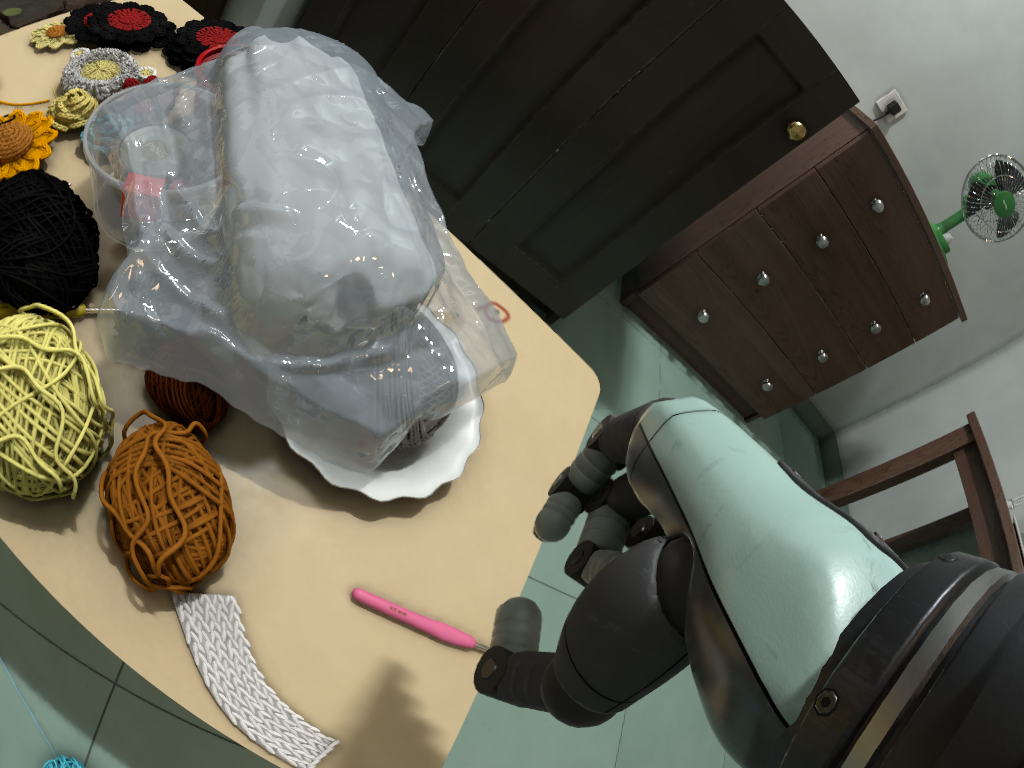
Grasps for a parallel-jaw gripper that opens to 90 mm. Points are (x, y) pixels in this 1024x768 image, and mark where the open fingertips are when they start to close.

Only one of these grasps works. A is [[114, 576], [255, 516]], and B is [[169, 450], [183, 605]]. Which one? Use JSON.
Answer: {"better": "A", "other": "finger_hits_object"}

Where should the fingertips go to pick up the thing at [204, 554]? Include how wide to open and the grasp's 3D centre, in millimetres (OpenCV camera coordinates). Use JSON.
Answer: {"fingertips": [[92, 521], [241, 485]], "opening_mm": 90, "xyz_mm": [-182, 63, 213]}

